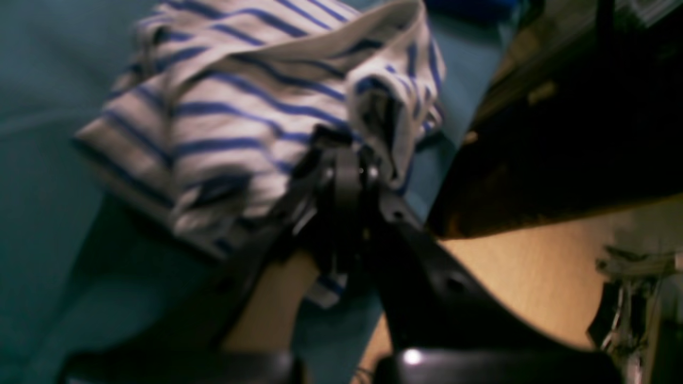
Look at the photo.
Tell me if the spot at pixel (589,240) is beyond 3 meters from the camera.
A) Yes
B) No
B
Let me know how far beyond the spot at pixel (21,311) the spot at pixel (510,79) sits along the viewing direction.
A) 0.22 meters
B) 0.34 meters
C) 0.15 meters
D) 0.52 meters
D
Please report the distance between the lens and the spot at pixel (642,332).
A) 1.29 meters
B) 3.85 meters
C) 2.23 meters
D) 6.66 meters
A
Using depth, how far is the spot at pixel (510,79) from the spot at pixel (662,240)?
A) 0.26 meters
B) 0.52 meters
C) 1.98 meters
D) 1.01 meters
C
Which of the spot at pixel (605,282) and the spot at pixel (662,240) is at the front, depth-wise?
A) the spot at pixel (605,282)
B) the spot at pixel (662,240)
A
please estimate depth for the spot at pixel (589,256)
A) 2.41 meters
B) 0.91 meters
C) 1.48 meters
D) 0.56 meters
C
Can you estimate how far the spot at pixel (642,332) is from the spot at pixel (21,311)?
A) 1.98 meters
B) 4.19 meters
A
